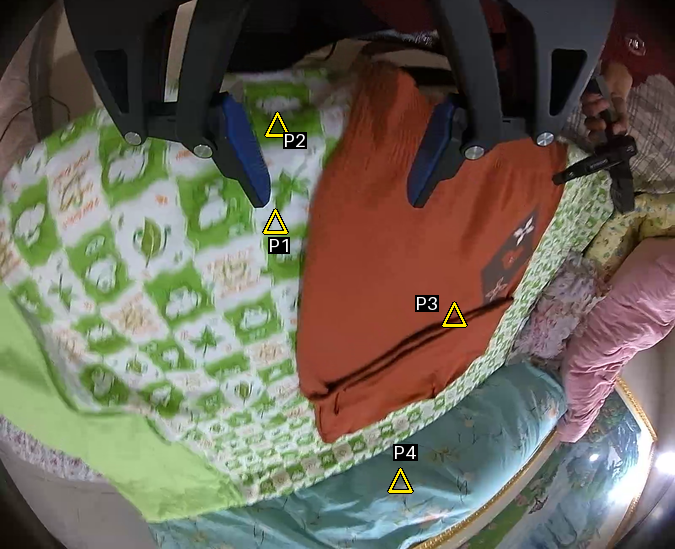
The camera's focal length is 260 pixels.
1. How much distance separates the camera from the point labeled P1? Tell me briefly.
Roughly 5.9 inches from the viewpoint.
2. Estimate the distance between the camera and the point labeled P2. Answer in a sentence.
That's 4.8 inches.
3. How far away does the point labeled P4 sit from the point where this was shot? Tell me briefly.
Somewhere near 18.5 inches.
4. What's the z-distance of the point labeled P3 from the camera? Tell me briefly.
Looks like 15.8 inches.
